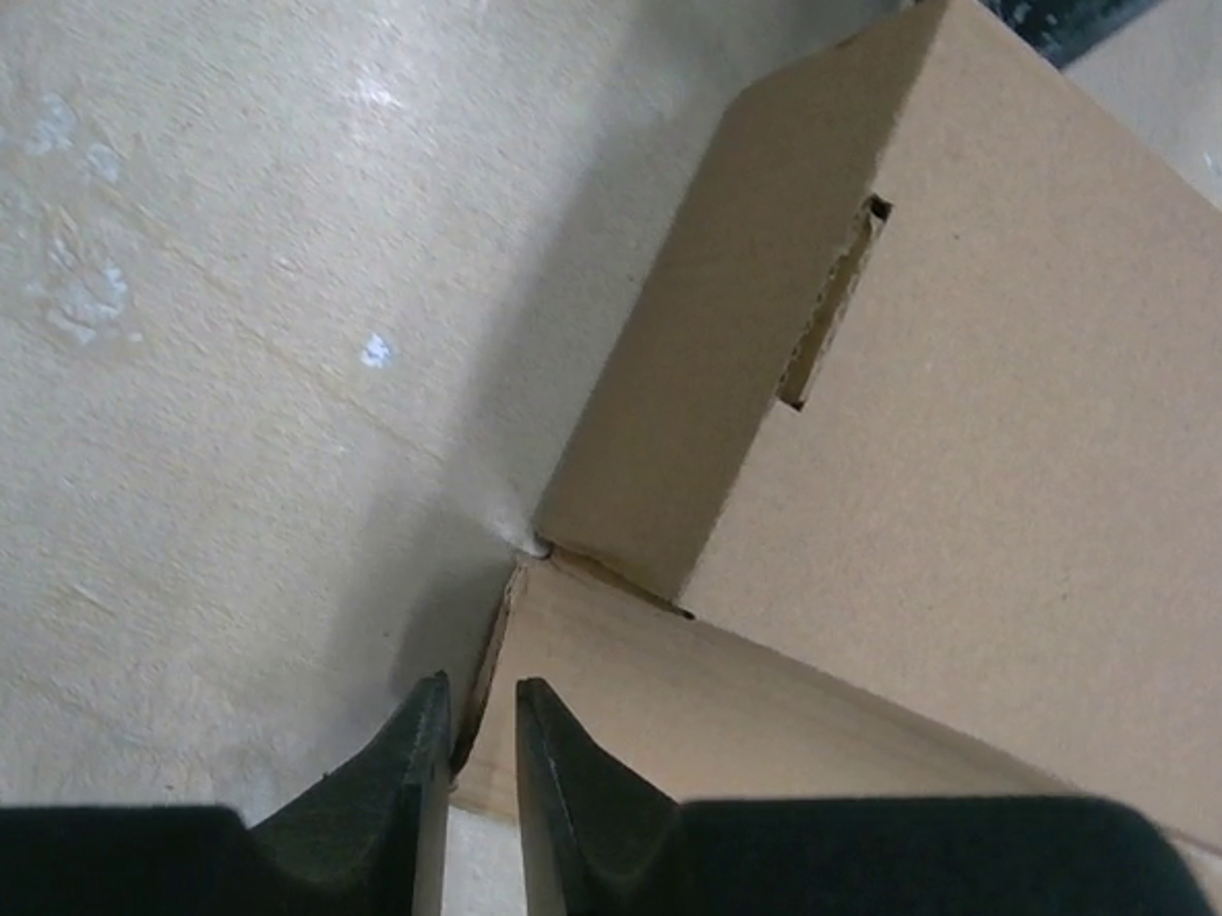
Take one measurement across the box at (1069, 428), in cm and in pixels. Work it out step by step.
True size ≈ 9.2 cm
Endpoints: (938, 723), (1180, 181)
Size in the image = sqrt((1180 - 938)^2 + (723 - 181)^2) = 594 px
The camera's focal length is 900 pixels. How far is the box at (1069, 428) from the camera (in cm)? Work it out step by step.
Depth = focal length * true size / size in the image = 900 * 9.2 / 594 = 13.9 cm
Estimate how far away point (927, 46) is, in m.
0.120
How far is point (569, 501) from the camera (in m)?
0.158
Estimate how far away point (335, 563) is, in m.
0.158
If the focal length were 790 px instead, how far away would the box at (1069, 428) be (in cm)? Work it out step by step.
Depth = focal length * true size / size in the image = 790 * 9.2 / 594 = 12.2 cm
